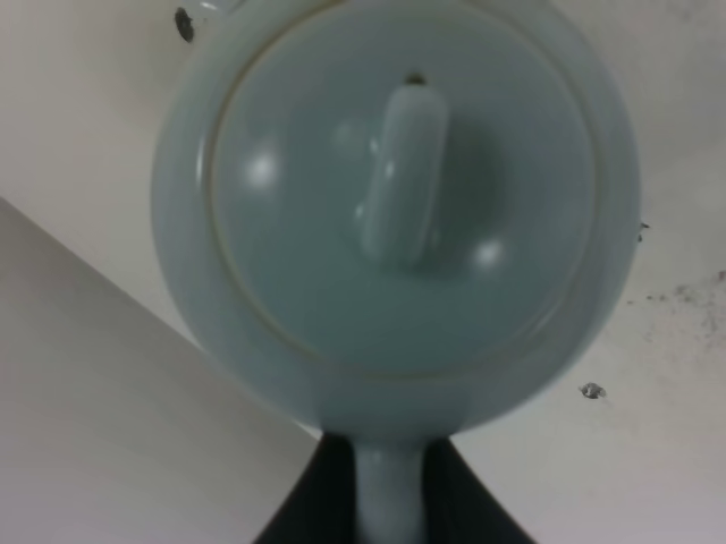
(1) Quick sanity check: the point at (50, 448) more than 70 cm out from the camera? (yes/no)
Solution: no
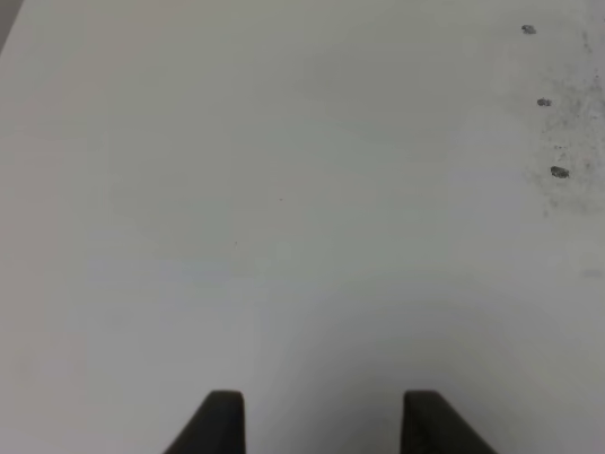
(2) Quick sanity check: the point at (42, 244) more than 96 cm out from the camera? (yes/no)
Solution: no
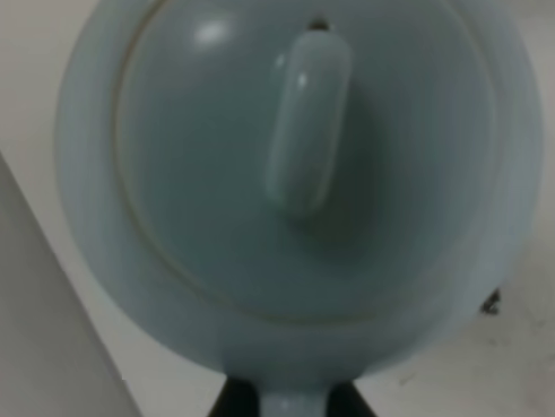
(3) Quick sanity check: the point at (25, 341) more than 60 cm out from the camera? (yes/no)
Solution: no
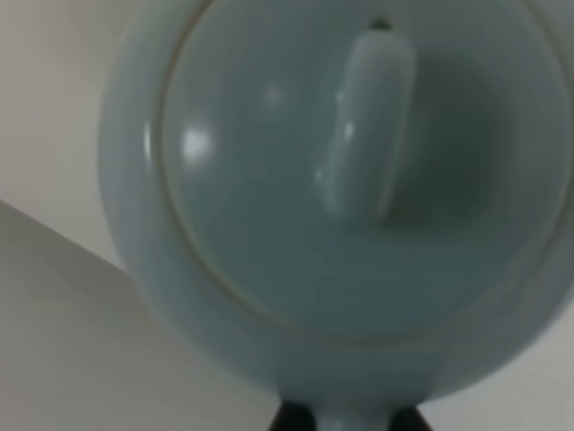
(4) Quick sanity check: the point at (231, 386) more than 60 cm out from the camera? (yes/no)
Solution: no
